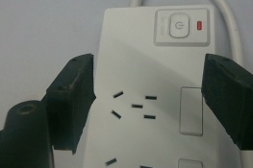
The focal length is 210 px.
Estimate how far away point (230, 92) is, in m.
0.079
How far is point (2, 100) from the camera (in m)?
0.202
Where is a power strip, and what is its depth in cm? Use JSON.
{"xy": [142, 71], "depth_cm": 14.7}
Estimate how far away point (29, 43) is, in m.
0.213
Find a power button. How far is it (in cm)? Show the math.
Location: (179, 27)
Opposite edges: (169, 25), (189, 25)
Apparent span = 189 - 169 = 20 px
Actual span ~ 1.3 cm
Depth = focal length * actual span / apparent span = 210 * 1.3 / 20 = 13.7 cm
